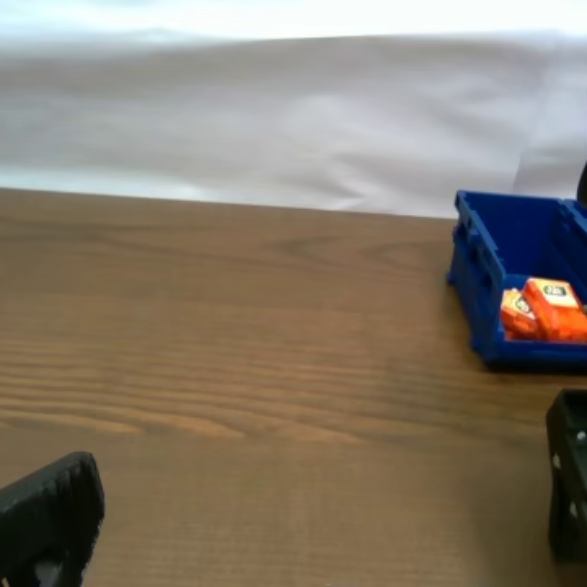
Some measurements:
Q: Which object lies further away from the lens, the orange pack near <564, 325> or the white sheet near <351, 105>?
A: the white sheet
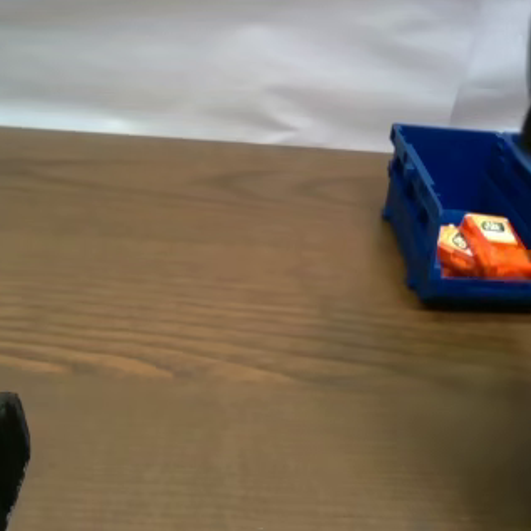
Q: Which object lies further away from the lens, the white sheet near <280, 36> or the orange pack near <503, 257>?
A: the white sheet
